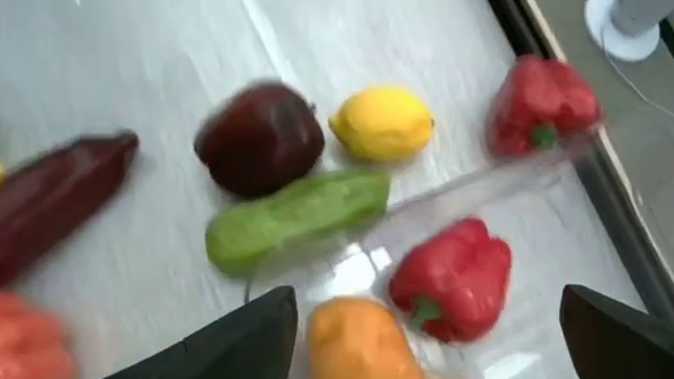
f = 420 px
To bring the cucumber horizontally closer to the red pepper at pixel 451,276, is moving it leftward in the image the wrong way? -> yes
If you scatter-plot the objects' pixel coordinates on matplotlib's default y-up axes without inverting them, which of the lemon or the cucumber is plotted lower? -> the lemon
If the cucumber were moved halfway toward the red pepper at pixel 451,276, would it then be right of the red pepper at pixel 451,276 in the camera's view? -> no
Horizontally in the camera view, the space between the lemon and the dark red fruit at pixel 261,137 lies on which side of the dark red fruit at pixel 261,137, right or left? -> right
